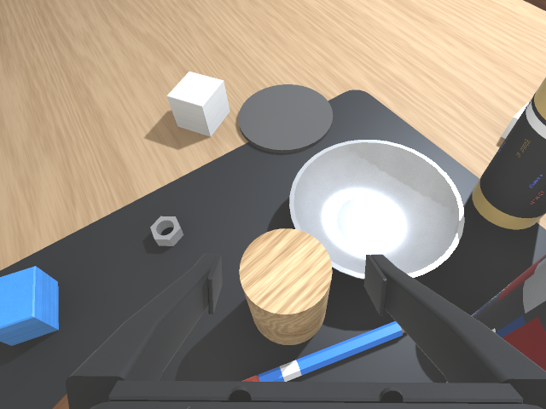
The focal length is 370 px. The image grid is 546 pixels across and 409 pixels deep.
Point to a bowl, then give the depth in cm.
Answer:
(378, 206), 27.3 cm

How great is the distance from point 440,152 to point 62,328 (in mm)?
306

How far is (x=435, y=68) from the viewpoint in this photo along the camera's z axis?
0.364 m

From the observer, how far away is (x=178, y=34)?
16.74 inches

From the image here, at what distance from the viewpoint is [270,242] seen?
0.199 m

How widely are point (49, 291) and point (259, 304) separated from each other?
154mm

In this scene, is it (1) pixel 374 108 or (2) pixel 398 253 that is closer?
(2) pixel 398 253

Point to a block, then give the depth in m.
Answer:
[27, 306], 0.220 m

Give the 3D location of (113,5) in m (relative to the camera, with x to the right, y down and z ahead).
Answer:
(-0.202, -0.253, 0.471)

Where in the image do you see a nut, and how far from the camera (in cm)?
[164,225], 27.5 cm

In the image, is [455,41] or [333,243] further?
[455,41]

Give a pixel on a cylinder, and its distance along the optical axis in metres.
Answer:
[287,285], 0.185 metres

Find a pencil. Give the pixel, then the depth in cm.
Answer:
(330, 354), 21.3 cm

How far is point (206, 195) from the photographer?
0.963 ft

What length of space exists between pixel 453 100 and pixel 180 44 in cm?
29.0

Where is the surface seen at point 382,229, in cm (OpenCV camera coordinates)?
(7.7, 1.8, 26.2)

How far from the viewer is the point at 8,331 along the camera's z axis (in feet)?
0.724

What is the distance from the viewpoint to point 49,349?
23.3cm

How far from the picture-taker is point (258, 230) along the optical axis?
273mm

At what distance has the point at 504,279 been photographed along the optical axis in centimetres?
24.1

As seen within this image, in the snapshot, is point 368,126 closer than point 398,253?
No

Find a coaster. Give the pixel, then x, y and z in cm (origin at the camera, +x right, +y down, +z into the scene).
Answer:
(285, 118), at (1.1, -7.6, 33.1)

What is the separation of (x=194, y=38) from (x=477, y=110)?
303 mm
